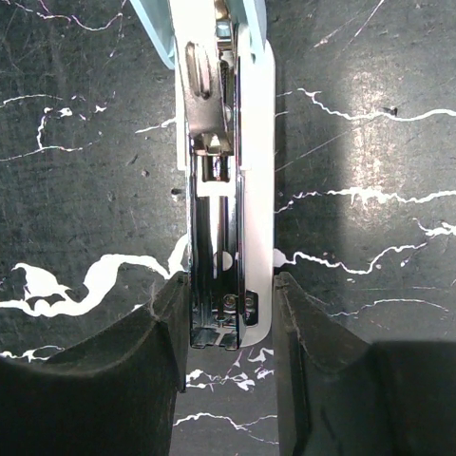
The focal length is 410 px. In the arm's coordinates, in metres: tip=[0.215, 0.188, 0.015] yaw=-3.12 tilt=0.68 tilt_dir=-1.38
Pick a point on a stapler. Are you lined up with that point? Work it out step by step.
Stapler: pixel (204, 32)
Spot straight below the gripper: (235, 275)
Error right in the image: about 0.001 m
Error up in the image: about 0.075 m
Image right, in the arm's axes = (cos(yaw), sin(yaw)) = (cos(-3.12), sin(-3.12)) = (-1.000, -0.022)
Image up, in the arm's axes = (-sin(yaw), cos(yaw)) = (0.022, -1.000)
Move = error right * image right + error up * image up = 0.001 * (-1.000, -0.022) + 0.075 * (0.022, -1.000) = (0.001, -0.075) m
Goal = tip + move = (0.215, 0.188) + (0.001, -0.075) = (0.216, 0.113) m
Length of the move = sqrt(0.001^2 + (-0.075)^2) = 0.075 m
Lined up (within 0.02 m)? 0.075 >= 0.02, so no
